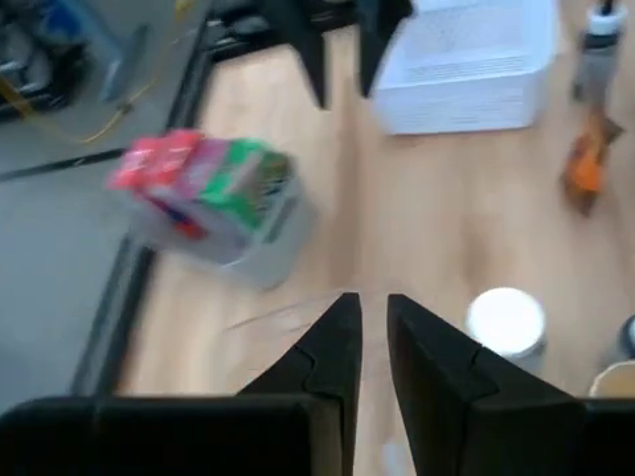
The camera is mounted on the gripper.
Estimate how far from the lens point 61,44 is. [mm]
2845 millimeters
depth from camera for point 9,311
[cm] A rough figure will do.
201 centimeters
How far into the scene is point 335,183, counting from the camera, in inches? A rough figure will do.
21 inches
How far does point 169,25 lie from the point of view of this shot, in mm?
2839 millimeters
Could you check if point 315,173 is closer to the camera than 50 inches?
yes
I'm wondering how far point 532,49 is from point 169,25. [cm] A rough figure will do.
289 centimeters
